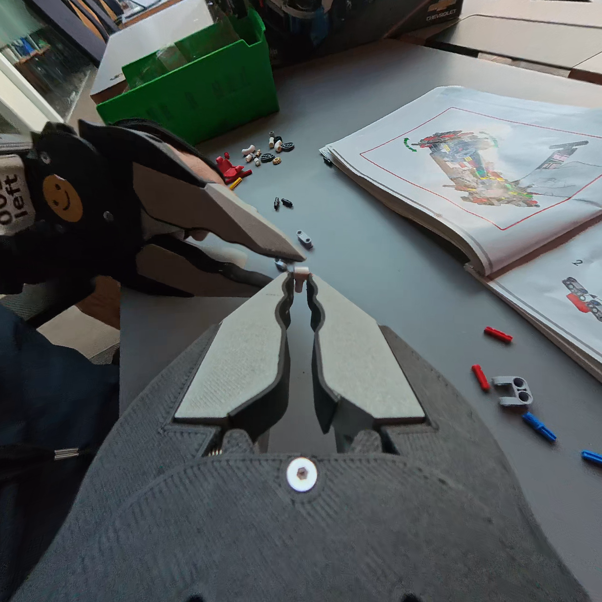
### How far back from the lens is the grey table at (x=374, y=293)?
8.4 inches

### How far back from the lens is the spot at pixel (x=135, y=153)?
5.1 inches

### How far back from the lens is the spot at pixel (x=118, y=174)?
5.4 inches

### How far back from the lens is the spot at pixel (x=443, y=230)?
8.0 inches

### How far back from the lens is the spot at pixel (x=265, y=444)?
6.9 inches

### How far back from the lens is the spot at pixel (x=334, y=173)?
12.4 inches

